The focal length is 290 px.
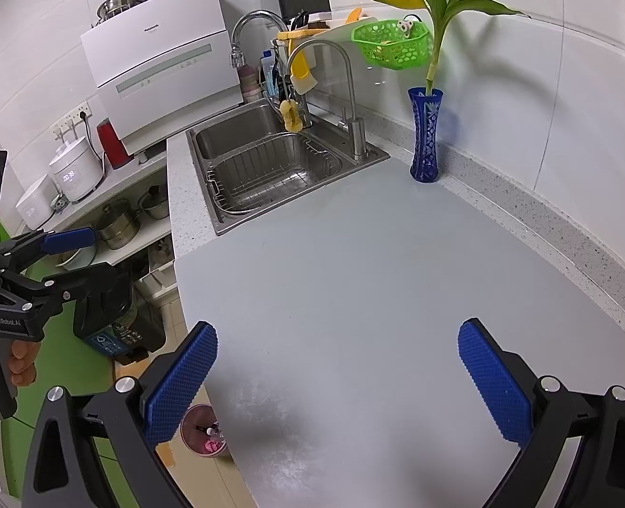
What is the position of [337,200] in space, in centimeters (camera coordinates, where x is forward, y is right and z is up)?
(52.7, 4.6, 9.8)

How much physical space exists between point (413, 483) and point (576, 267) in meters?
0.39

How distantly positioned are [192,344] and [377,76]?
0.68 meters

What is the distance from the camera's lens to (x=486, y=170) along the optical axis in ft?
1.39

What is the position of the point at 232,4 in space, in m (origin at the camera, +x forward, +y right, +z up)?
(0.892, -0.388, 1.086)

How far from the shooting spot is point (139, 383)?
0.07 m

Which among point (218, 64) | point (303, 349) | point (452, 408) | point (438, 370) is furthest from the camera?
point (218, 64)

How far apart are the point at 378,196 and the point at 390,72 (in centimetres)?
29.5

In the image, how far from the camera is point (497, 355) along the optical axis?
0.253 feet

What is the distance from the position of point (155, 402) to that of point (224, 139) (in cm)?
117.0

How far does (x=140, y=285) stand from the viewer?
1385 millimetres

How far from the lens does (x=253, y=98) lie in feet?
3.65

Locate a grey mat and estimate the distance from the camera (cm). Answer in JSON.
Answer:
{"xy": [383, 291], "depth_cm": 37.9}

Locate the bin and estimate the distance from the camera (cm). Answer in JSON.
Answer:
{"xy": [204, 431], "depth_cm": 96.2}

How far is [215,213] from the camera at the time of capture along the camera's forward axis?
0.57m

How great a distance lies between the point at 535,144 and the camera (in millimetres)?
313

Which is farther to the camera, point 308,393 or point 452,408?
point 308,393

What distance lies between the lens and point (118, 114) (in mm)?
835

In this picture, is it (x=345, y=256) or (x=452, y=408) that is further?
(x=345, y=256)
